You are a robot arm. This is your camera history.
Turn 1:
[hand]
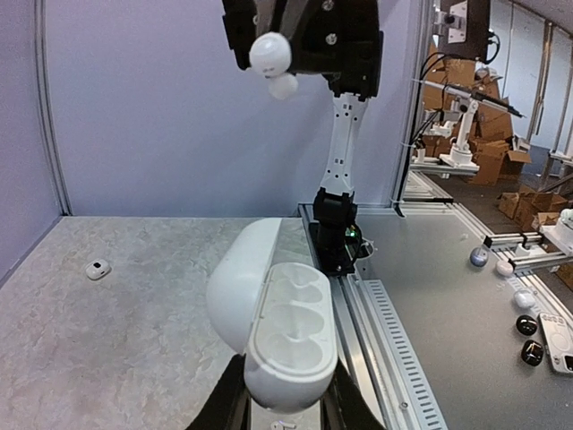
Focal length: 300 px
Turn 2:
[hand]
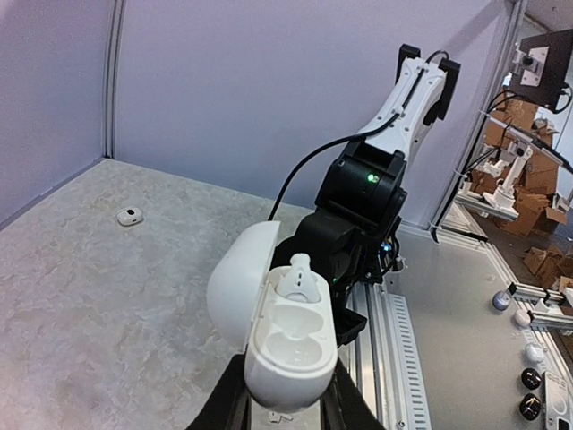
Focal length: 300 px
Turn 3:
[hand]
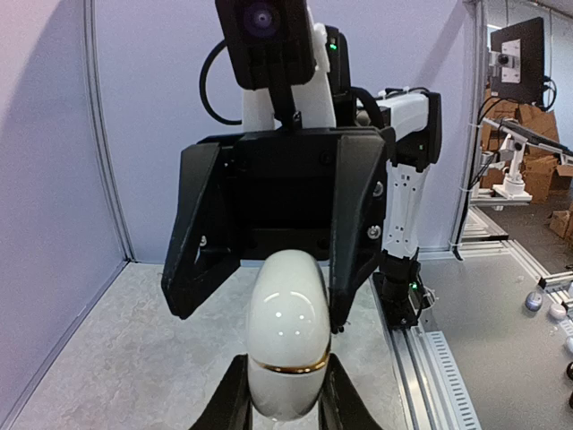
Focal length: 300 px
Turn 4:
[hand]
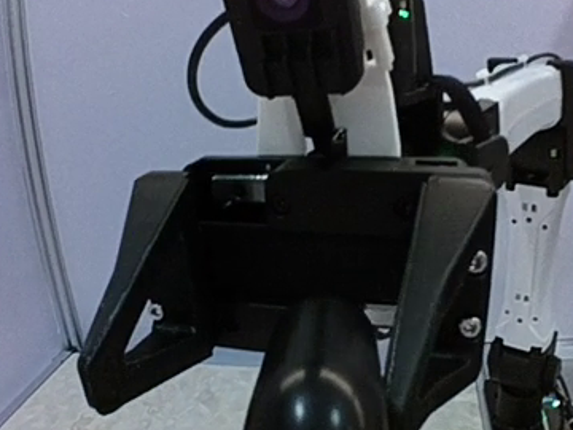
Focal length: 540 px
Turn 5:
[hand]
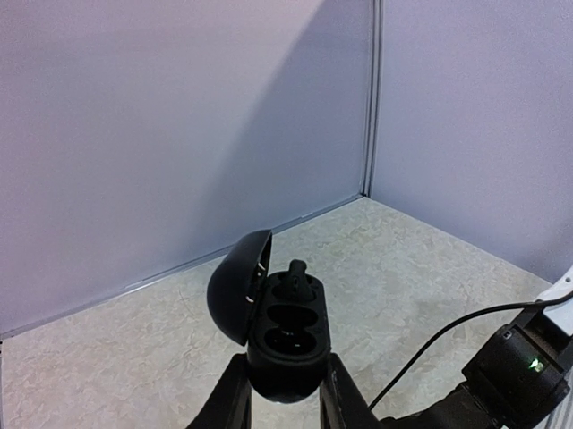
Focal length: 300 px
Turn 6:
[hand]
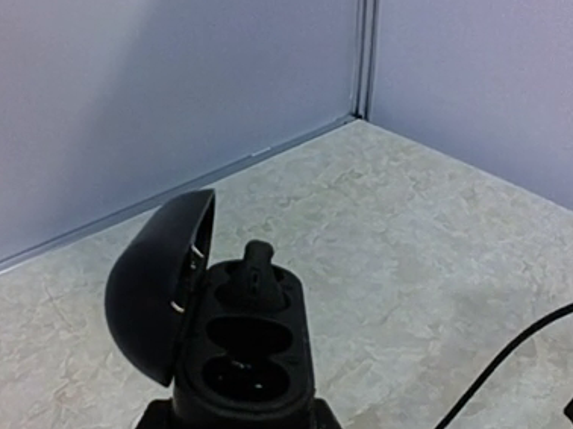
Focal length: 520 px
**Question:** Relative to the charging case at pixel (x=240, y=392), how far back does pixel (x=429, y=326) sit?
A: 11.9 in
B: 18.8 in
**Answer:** B

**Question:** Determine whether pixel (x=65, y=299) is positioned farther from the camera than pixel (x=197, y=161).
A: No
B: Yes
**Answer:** A

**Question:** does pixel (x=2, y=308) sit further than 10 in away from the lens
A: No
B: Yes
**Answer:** B

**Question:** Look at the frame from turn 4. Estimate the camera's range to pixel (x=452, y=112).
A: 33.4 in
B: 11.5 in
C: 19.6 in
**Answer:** B

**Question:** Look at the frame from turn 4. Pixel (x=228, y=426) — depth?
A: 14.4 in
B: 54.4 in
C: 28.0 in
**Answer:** C

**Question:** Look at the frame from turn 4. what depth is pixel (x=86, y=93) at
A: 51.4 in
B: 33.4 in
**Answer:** B

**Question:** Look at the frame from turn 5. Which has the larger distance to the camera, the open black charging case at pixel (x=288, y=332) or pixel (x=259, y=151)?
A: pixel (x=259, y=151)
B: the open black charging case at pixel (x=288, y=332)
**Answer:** A

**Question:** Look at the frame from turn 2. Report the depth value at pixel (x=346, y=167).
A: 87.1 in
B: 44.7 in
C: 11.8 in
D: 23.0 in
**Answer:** C

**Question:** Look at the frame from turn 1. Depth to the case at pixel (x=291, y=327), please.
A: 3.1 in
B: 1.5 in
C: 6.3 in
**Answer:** A

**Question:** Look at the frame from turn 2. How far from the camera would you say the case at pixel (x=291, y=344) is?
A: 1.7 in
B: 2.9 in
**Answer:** B

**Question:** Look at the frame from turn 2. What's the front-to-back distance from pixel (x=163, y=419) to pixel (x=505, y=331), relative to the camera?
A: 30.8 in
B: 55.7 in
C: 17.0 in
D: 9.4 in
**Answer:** D

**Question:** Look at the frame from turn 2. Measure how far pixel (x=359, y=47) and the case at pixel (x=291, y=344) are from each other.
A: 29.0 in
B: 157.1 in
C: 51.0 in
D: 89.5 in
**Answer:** A

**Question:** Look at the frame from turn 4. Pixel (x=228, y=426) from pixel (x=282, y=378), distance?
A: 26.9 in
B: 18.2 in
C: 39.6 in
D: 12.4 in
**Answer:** A

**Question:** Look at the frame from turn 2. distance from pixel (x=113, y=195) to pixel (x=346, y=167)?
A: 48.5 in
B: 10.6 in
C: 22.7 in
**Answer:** C

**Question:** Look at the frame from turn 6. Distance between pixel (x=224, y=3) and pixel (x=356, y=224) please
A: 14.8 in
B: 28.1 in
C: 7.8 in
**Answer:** A

